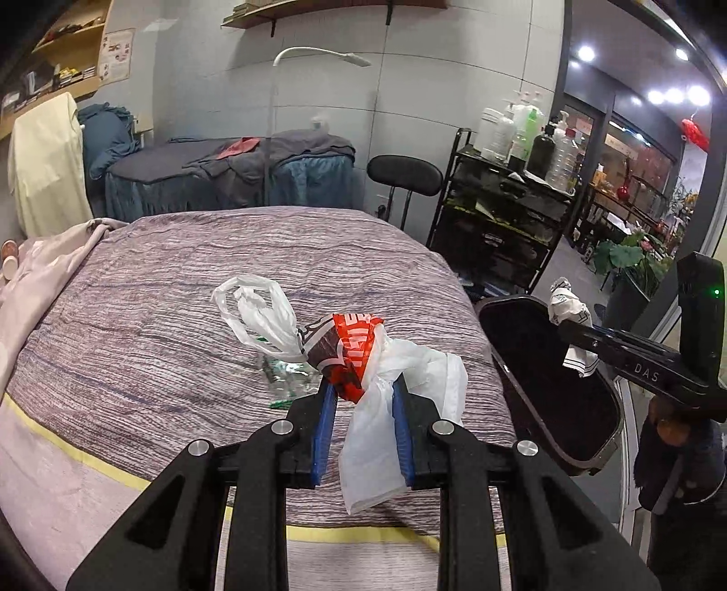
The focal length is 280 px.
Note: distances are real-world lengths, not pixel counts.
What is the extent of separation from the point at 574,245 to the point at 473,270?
3.585 metres

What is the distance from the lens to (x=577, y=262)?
2672 millimetres

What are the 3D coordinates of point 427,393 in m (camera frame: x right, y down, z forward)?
(0.025, 0.035, 0.104)

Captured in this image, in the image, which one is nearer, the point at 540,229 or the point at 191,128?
the point at 540,229

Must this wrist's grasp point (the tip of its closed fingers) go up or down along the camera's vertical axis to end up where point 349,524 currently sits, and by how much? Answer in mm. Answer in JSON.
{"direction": "down", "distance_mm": 98}

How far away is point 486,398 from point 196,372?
10.35 inches

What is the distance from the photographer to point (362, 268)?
33.0cm

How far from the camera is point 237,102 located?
1.268 m

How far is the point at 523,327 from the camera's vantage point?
0.465 metres

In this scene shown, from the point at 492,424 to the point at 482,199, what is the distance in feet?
2.028

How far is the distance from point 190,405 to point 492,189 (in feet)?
2.419

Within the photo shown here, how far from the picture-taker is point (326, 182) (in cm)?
92.9

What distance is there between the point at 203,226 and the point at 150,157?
1418 millimetres

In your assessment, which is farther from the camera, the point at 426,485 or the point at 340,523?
the point at 340,523

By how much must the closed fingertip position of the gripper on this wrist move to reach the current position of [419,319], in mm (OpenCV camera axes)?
(54, -20, 146)

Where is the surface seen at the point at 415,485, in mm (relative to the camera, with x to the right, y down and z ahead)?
(13, 48, 62)

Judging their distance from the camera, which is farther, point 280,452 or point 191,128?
point 191,128

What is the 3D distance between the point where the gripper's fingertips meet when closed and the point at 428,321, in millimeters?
160

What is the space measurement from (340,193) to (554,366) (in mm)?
957

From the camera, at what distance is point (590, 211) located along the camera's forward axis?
9.296ft

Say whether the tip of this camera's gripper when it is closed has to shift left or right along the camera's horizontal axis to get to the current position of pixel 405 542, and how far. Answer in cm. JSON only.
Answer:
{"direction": "right", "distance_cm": 2.4}

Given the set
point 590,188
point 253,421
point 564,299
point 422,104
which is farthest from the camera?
point 590,188

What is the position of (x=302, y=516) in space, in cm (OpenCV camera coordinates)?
(-4.0, 13.4, 13.7)

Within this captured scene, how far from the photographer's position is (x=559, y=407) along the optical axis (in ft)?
1.321

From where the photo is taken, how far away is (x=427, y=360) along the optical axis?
0.112 m

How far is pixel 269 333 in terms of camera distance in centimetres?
10.6

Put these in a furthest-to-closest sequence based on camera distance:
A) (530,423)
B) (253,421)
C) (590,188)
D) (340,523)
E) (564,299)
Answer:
(590,188), (530,423), (253,421), (564,299), (340,523)
